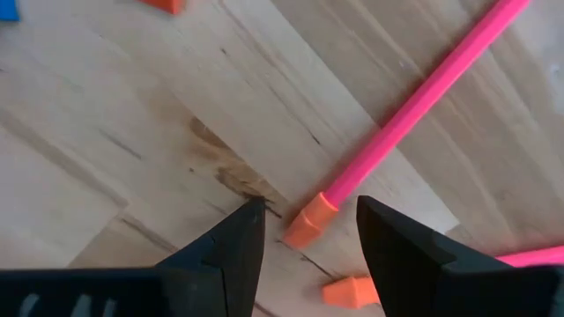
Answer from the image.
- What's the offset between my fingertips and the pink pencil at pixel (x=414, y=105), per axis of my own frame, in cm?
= right: 3.4, up: 3.8 and forward: 0.5
